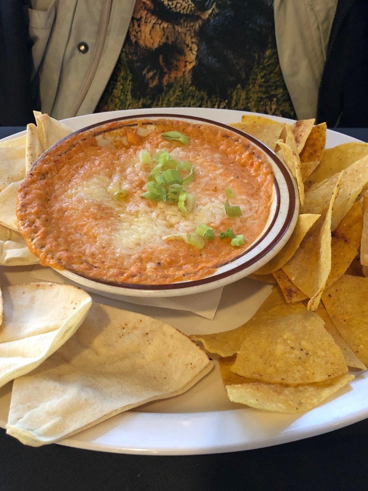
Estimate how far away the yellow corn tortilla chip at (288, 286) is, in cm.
33.9
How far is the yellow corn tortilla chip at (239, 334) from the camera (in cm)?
32.6
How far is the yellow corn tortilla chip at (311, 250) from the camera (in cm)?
33.6
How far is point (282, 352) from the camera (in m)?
0.30
